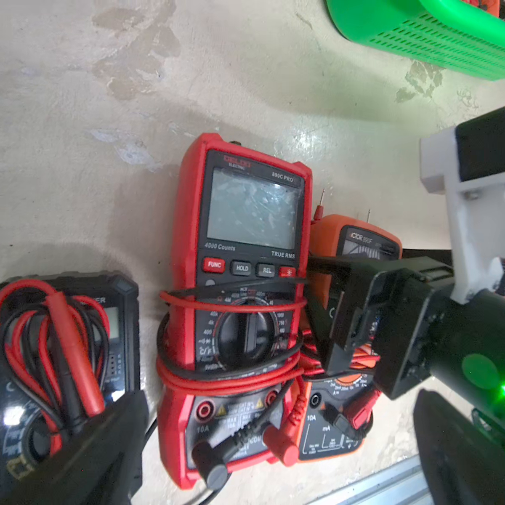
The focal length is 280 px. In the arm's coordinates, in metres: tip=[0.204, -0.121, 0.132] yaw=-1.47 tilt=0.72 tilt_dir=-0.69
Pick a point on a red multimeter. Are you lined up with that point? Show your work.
Red multimeter: at (243, 205)
Spot straight below the gripper: (219, 349)
Gap right in the image ≈ 0.015 m
Gap up in the image ≈ 0.073 m
Image right, in the arm's axes = (cos(yaw), sin(yaw)) = (cos(-1.47), sin(-1.47)) = (0.101, -0.995)
Image up, in the arm's axes = (-sin(yaw), cos(yaw)) = (0.995, 0.101)
Move = gap right × image right + gap up × image up = 0.015 × (0.101, -0.995) + 0.073 × (0.995, 0.101) = (0.074, -0.008) m
Target = tip + move = (0.204, -0.121) + (0.074, -0.008) = (0.278, -0.129) m
Distance to move = √(0.074² + (-0.008)²) = 0.074 m
Lined up (within 0.02 m)? 0.074 ≥ 0.02, so no
